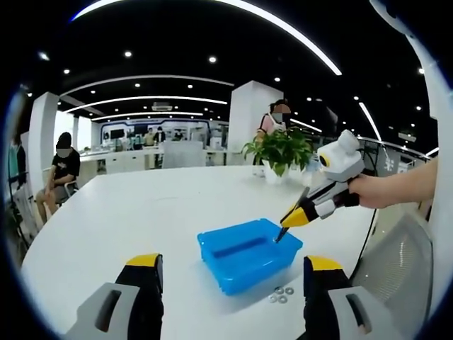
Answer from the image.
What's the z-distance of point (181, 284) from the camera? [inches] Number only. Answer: 7.8
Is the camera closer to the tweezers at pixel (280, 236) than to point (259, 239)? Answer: yes
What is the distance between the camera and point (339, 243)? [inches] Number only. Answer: 12.2
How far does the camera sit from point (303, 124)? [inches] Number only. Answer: 164.8
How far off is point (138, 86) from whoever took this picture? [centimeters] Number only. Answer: 281.5
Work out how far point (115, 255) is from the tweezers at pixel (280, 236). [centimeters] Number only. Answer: 34.6
